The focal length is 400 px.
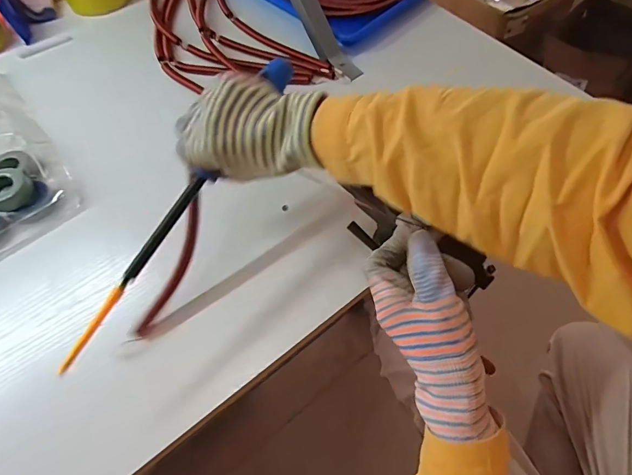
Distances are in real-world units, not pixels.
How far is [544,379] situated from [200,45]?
0.71 metres

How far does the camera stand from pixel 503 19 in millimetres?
1193

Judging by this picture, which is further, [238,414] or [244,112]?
[238,414]

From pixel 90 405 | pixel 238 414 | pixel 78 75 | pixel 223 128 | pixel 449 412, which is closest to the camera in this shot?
pixel 449 412

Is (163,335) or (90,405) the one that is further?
(90,405)

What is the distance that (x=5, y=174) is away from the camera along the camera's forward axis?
0.46 meters

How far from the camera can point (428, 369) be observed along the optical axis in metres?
0.27

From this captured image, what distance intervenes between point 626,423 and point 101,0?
98.1cm

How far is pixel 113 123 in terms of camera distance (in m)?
0.57

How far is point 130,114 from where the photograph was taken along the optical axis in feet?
1.90

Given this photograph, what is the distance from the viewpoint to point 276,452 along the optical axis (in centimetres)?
112.5

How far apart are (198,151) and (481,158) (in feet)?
0.72

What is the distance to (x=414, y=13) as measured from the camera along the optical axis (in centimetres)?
59.0

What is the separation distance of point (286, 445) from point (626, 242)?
1114mm

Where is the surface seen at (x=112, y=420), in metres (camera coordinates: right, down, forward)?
(-0.247, 0.224, 0.543)

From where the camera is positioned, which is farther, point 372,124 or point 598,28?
point 598,28

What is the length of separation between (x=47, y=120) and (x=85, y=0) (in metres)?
0.26

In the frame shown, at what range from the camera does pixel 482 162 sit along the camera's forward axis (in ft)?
0.79

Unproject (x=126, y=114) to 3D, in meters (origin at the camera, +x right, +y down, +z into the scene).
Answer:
(-0.257, -0.171, 0.578)

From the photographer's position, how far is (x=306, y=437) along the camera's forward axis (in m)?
1.15

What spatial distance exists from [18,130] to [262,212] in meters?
0.34

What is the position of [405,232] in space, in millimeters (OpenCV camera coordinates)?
(69, -5, 299)

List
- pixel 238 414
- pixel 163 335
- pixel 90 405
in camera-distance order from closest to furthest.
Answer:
pixel 163 335 < pixel 90 405 < pixel 238 414
